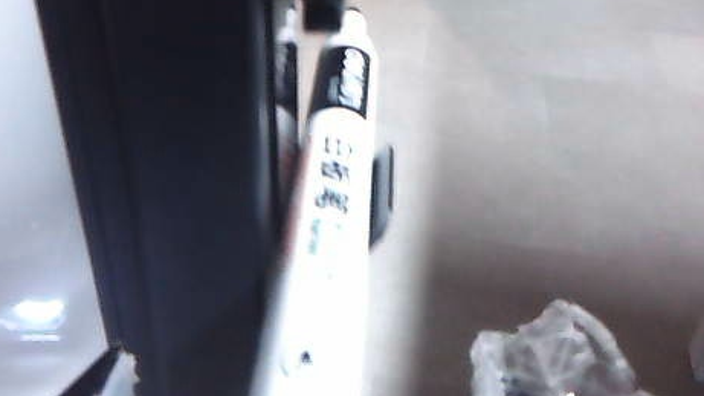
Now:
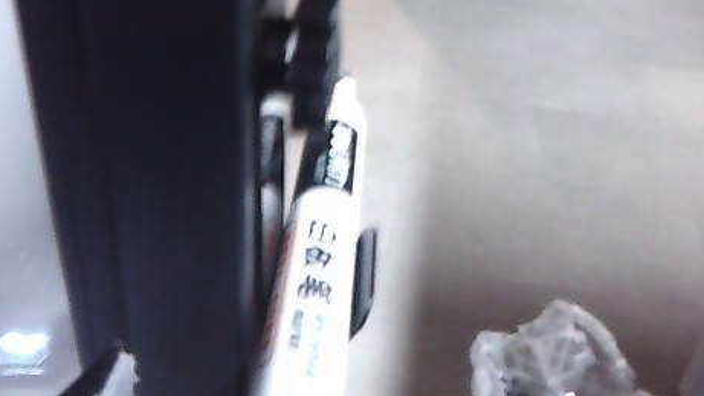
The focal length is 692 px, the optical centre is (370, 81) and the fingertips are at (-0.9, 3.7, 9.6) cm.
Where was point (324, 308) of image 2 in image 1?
[342, 217]
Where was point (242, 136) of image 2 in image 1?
[253, 36]
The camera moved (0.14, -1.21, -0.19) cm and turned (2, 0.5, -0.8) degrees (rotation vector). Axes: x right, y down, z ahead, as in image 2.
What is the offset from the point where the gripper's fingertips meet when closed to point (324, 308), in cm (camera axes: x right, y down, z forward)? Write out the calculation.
In image 1: (342, 217)
Lens distortion: small
Without the rotation = (342, 217) rotated by (-2, -0.5, 0.8) degrees = (334, 242)
Disparity in y = 242 - 308 = -66 px
Pixels from centre = 242 - 81 = 161 px
Depth = (focal length * move down - pixels from centre * move ahead) / disparity = (692 * (-1.21) - 161 * (-0.19)) / (-66) = (-837.32 - (-30.59)) / (-66) = -806.73 / (-66) = 12.2 cm
Right of the camera = (x - centre x) * depth / focal length = (324 - 370) * 12.2 / 692 = -0.8 cm
Down from the camera = (y - centre y) * depth / focal length = (308 - 81) * 12.2 / 692 = 4.0 cm
Offset = (right, down, depth) - fingertips = (-0.8, 4.0, 12.2) - (-0.9, 3.7, 9.6) = (0.1, 0.3, 2.6) cm
Between the fingers? no
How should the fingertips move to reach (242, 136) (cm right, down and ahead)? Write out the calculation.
In image 1: (253, 36)
Lens distortion: small
Without the rotation = (253, 36) rotated by (-2, -0.5, 0.8) degrees = (247, 58)
Disparity in y = 58 - 136 = -78 px
Pixels from centre = 58 - 81 = -23 px
Depth = (focal length * move down - pixels from centre * move ahead) / disparity = (692 * (-1.21) - (-23) * (-0.19)) / (-78) = (-837.32 - 4.37) / (-78) = -841.69 / (-78) = 10.8 cm
Right of the camera = (x - centre x) * depth / focal length = (242 - 370) * 10.8 / 692 = -2.0 cm
Down from the camera = (y - centre y) * depth / focal length = (136 - 81) * 10.8 / 692 = 0.9 cm
Offset = (right, down, depth) - fingertips = (-2.0, 0.9, 10.8) - (-0.9, 3.7, 9.6) = (-1.1, -2.8, 1.2) cm
Between the fingers? no
